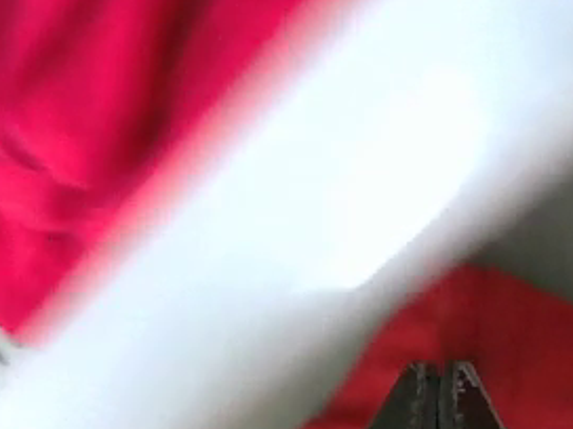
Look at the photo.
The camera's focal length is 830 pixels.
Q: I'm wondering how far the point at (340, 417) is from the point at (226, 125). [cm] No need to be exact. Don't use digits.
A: Seven centimetres
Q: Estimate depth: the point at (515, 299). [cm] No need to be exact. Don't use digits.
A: Fifteen centimetres
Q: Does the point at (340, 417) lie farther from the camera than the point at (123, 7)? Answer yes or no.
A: Yes
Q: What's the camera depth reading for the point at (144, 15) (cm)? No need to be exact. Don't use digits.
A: Thirteen centimetres
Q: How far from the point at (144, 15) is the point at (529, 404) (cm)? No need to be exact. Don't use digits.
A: Nine centimetres
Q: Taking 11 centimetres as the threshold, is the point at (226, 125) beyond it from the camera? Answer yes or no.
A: Yes
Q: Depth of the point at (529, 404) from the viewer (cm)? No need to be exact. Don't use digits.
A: Fourteen centimetres
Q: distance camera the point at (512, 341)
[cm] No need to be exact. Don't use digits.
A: Fifteen centimetres
